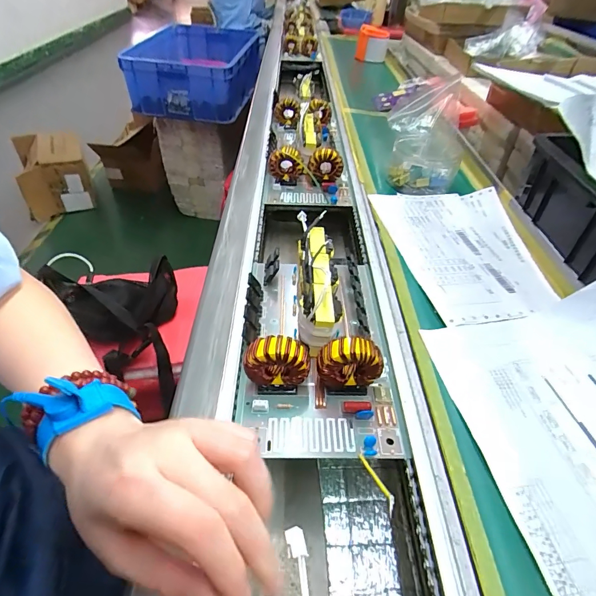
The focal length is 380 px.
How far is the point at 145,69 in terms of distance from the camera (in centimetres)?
135.0

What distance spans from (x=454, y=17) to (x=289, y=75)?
55.6 centimetres

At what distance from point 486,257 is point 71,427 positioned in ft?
1.43

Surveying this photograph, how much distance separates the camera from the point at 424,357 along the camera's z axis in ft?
1.08

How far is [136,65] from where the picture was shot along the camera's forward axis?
1342 mm

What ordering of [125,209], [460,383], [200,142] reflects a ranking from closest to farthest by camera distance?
1. [460,383]
2. [200,142]
3. [125,209]

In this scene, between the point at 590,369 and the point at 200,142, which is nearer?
the point at 590,369

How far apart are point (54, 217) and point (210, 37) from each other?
116.9 cm

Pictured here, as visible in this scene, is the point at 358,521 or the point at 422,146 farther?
the point at 422,146

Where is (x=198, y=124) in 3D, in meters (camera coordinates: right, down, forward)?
(-0.395, -0.688, 1.495)

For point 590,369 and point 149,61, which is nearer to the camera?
point 590,369

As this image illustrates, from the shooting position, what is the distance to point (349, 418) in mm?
303

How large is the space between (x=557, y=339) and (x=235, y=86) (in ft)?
4.97

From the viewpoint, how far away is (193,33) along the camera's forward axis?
1.78m

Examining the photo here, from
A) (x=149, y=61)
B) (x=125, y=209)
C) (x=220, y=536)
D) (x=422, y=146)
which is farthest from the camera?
(x=125, y=209)

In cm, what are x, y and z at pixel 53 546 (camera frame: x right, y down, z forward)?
(-17.7, 18.1, 27.4)

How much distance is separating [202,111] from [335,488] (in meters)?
1.45

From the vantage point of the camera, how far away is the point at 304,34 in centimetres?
118.0

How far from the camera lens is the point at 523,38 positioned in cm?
85.8

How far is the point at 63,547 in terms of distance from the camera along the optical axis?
279 mm

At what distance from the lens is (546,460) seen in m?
0.27

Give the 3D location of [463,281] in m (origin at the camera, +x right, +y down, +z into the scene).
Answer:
(0.179, -0.018, 0.406)

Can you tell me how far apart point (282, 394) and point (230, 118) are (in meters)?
1.42
